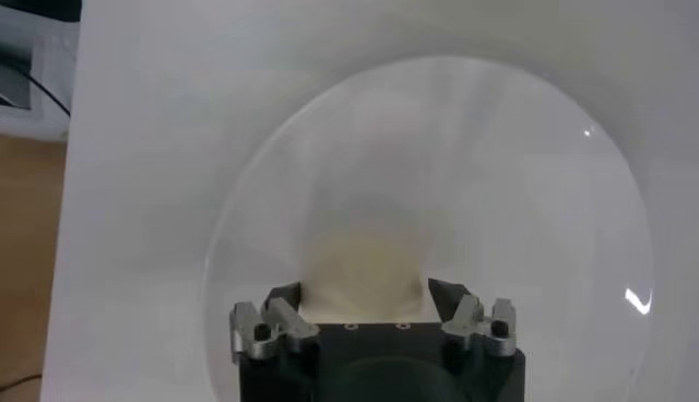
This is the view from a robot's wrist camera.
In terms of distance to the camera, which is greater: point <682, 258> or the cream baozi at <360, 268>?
point <682, 258>
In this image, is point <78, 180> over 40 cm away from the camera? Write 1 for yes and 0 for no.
0
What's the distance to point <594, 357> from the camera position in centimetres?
26.9 cm
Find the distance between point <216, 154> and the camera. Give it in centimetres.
22.2 cm
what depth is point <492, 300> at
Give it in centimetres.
26.1 cm
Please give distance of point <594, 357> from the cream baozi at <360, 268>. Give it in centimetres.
19.2 cm
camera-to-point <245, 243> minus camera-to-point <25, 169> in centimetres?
-63.5 cm
